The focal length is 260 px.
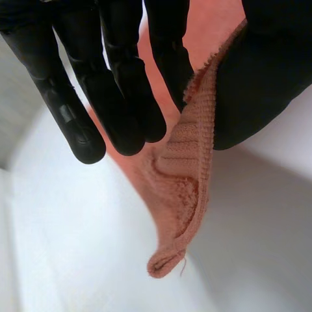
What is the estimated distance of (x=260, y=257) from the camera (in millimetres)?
168

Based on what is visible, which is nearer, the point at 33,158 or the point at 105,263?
the point at 105,263

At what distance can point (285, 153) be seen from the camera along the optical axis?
18.6cm

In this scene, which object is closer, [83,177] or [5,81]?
[83,177]

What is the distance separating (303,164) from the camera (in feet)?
0.576

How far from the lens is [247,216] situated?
0.183 meters

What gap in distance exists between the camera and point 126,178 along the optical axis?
0.289 metres

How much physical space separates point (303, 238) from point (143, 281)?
0.133 m

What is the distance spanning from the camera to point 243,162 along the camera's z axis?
7.95 inches

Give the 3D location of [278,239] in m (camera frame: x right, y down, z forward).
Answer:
(0.080, 0.055, 0.165)

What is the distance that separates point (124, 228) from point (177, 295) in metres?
0.088

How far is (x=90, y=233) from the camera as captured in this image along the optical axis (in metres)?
0.292

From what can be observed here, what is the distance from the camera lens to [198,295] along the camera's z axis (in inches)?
7.23

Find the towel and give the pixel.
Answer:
[185,182]

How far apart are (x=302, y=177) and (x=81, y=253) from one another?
23.7 cm

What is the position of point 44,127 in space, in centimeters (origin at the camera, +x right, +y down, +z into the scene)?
(-24.8, -6.3, 56.7)

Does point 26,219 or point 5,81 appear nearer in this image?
point 26,219
